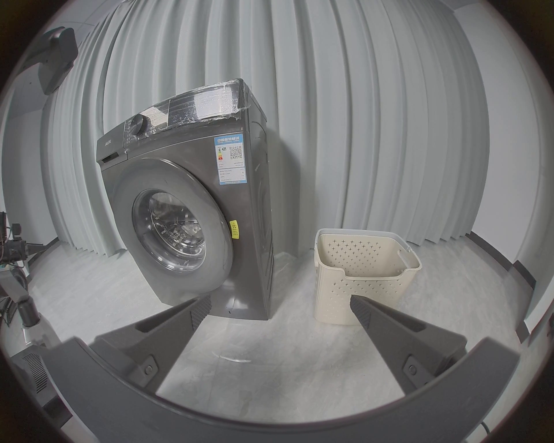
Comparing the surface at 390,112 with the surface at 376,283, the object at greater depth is the surface at 390,112.
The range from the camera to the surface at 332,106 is 649 millimeters.
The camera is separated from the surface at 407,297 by 599 millimeters.
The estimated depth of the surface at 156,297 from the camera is 676 millimeters.
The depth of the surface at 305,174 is 796 millimeters.
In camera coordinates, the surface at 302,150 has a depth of 731 millimeters.
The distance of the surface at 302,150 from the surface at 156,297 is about 1175 millimeters.
